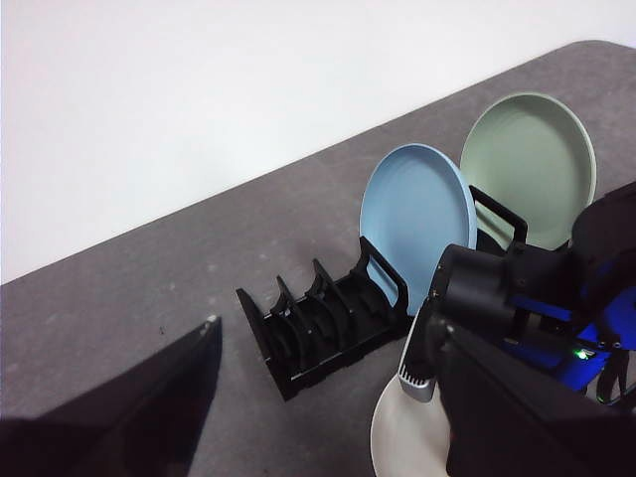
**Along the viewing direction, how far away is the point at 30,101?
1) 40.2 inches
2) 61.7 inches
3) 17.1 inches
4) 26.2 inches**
4) 26.2 inches

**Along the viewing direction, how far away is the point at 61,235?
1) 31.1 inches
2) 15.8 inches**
1) 31.1 inches

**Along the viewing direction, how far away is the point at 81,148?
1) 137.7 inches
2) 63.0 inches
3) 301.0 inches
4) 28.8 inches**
4) 28.8 inches

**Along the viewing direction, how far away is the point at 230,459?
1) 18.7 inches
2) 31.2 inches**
1) 18.7 inches

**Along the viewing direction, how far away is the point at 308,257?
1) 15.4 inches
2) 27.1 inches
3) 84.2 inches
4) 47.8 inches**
2) 27.1 inches

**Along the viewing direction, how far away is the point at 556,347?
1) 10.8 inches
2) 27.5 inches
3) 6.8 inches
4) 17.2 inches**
1) 10.8 inches

